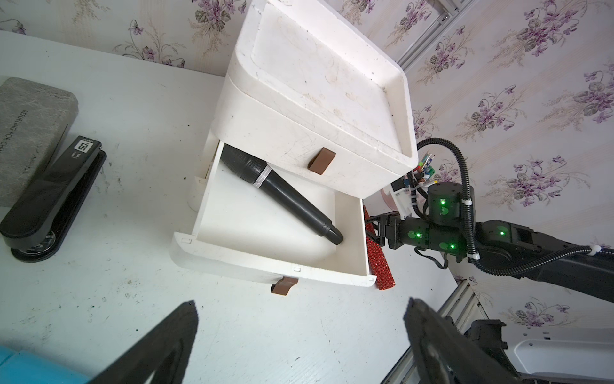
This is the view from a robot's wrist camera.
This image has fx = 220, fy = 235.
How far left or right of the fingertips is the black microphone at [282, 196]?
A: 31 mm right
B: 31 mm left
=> B
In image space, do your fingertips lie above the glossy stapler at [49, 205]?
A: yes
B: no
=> B
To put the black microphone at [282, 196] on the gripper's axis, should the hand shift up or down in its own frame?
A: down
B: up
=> A
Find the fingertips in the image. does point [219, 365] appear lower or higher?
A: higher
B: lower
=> B
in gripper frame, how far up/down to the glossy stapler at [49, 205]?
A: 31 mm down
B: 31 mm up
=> A
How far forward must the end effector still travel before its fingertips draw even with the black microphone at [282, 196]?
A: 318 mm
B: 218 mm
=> B
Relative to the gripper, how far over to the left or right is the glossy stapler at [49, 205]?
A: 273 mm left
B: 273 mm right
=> A
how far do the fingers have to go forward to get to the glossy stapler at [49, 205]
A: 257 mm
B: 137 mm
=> B
